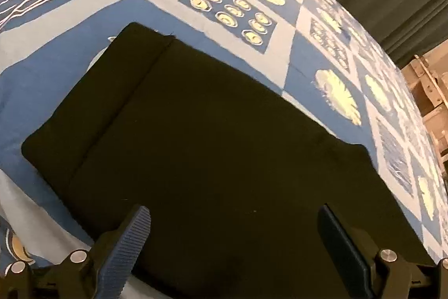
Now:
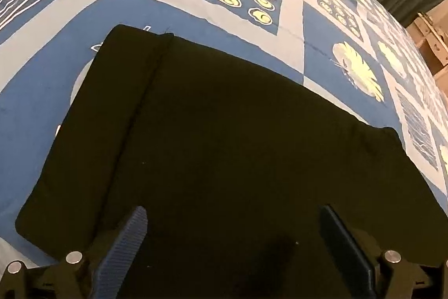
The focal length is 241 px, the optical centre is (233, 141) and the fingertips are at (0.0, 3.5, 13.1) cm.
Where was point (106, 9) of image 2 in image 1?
[123, 10]
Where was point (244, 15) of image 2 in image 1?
[238, 34]
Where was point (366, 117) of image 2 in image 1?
[338, 133]
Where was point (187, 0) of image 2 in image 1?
[190, 15]
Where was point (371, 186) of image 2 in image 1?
[333, 190]
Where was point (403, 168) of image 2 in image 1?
[370, 182]
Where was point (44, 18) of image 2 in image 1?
[71, 8]
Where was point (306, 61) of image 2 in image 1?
[287, 79]
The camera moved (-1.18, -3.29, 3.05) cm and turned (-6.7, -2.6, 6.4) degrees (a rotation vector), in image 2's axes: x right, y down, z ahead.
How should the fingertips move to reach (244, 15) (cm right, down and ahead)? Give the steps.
In image 1: (238, 34)
Lens distortion: too large to triangulate
Estimated depth ≈ 26.1 cm
Right of the camera ≈ 1.4 cm
Down from the camera ≈ -15.2 cm
From the fingertips = (right, down, depth) - fingertips = (1.4, -15.2, 26.1) - (0.0, 3.5, 13.1) = (1.4, -18.7, 13.0) cm
Would closing now pinch that exact spot? no
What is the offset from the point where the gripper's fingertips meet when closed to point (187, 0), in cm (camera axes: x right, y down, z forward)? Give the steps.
In image 1: (190, 15)
Lens distortion: too large to triangulate
Estimated depth ≈ 22.9 cm
Right of the camera ≈ -5.1 cm
Down from the camera ≈ -15.5 cm
From the fingertips = (right, down, depth) - fingertips = (-5.1, -15.5, 22.9) - (0.0, 3.5, 13.1) = (-5.1, -19.0, 9.8) cm
Would closing now pinch that exact spot? no
